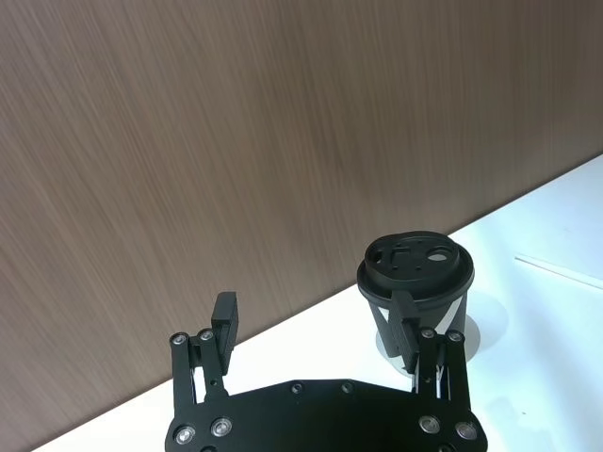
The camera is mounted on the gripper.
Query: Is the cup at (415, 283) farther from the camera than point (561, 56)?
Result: no
